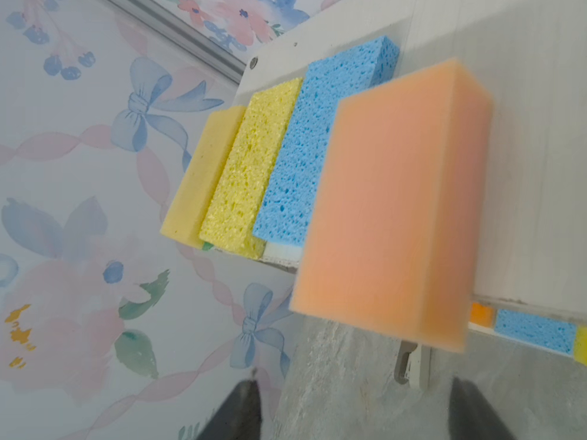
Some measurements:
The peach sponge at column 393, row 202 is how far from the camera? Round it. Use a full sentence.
Measured from the camera, the peach sponge at column 393, row 202 is 0.15 m away.
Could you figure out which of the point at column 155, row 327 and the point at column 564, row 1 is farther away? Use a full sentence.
Of the pair the point at column 155, row 327 and the point at column 564, row 1, the one farther out is the point at column 155, row 327.
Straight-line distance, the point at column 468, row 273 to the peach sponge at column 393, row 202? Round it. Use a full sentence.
A string stretched from the point at column 468, row 273 to the peach sponge at column 393, row 202 would measure 0.04 m.
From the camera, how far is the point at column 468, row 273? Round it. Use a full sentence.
The distance between the camera and the point at column 468, row 273 comes out to 0.14 m.
